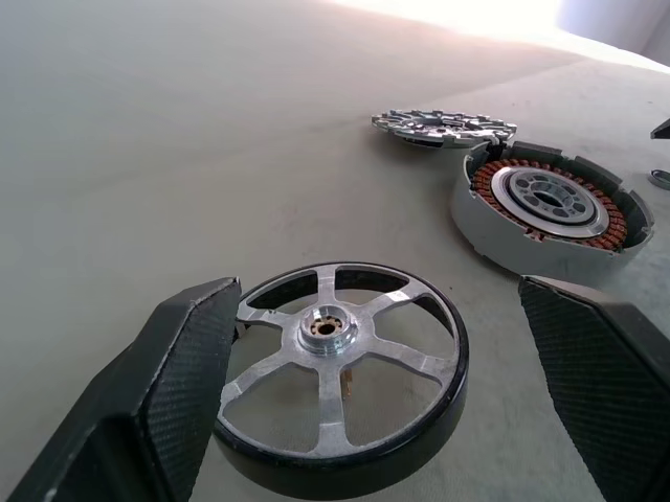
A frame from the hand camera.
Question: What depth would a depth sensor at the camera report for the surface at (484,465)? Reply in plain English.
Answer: The depth is 12.6 centimetres.

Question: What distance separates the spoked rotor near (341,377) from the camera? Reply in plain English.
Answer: It's about 11.5 centimetres away.

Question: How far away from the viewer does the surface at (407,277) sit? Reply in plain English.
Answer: The surface at (407,277) sits about 13.8 centimetres away.

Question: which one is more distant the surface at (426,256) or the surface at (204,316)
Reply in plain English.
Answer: The more distant is the surface at (426,256).

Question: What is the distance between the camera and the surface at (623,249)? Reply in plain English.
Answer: 18.3 centimetres or so.

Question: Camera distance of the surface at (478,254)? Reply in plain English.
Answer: 20.2 centimetres or so.

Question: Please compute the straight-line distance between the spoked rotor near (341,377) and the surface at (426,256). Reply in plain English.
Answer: roughly 9.6 centimetres

